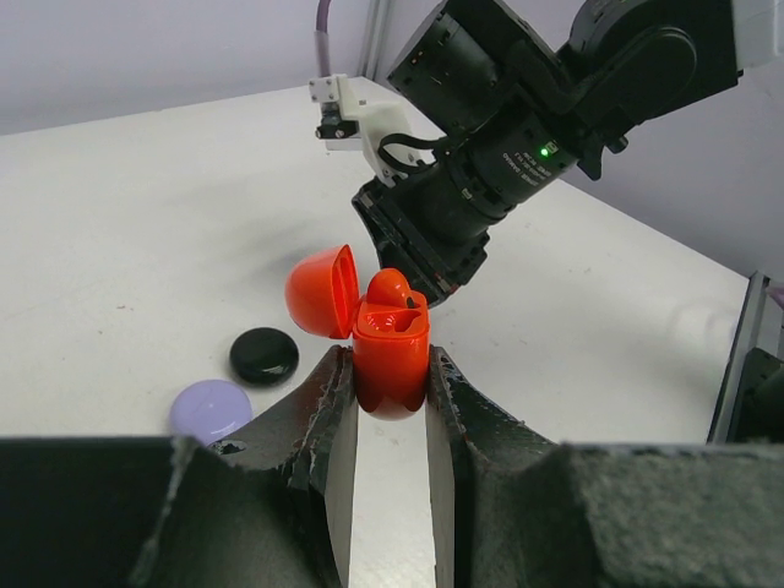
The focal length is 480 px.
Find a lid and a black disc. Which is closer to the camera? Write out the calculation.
Lid: at (322, 287), depth ≈ 12.1 cm
Black disc: at (262, 355), depth ≈ 34.0 cm
Depths: 12.1 < 34.0
Closer: lid
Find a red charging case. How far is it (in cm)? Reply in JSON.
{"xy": [387, 321], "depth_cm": 12.8}
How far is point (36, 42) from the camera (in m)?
0.491
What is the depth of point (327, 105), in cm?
33.0
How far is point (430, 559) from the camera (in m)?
0.281
